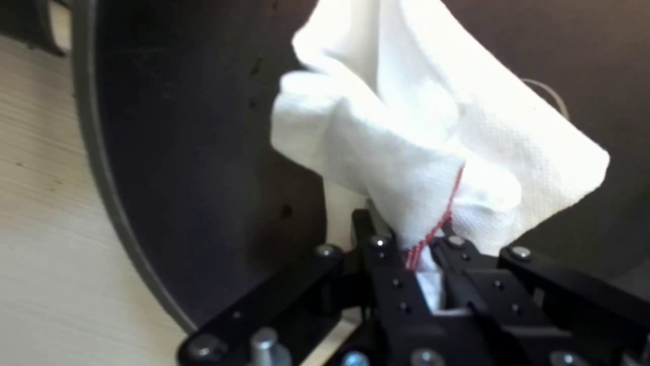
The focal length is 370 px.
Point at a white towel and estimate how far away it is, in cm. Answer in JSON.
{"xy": [407, 116], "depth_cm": 13.6}
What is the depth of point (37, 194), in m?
0.197
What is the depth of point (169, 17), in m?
0.139
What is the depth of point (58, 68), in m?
0.169
